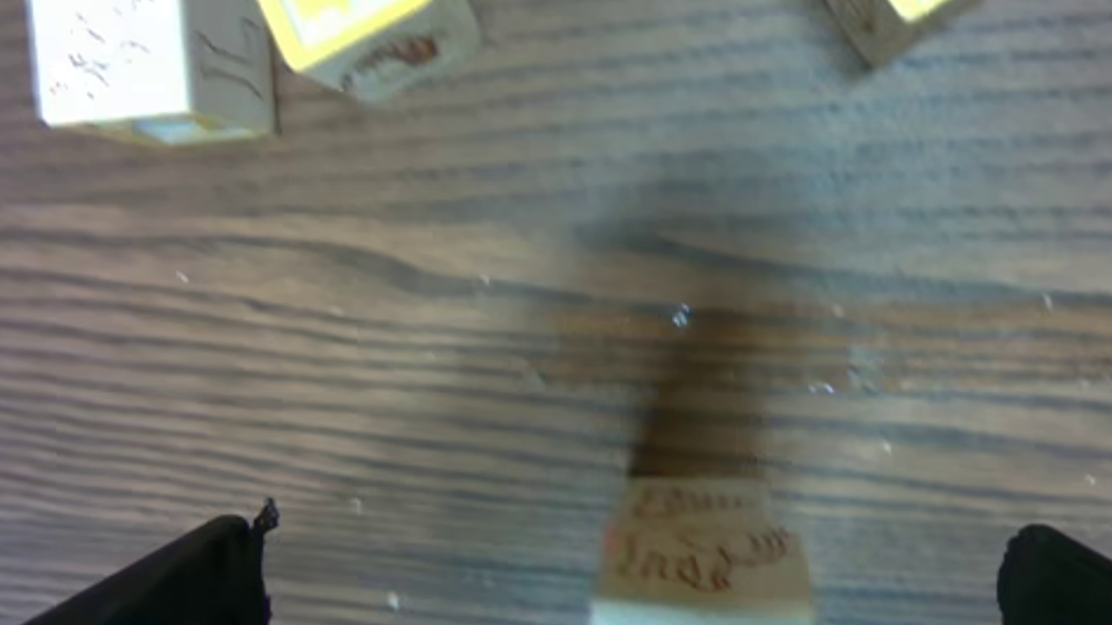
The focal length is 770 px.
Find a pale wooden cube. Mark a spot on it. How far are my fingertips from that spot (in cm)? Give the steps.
Where the fingertips would meet: pixel (649, 566), depth ≈ 9.5 cm
Pale wooden cube: pixel (701, 609), depth ≈ 9.8 cm
Forward = object depth - fingertip depth = 9.8 - 9.5 = 0.3 cm
Right of the fingertips ≈ 0.7 cm
Down from the fingertips ≈ 0.7 cm
Total distance = √(forward² + right² + down²) = √(0.3² + 0.7² + 0.7²) = 1.0 cm
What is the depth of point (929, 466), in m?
0.157
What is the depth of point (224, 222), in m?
0.171
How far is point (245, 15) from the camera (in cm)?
16.0
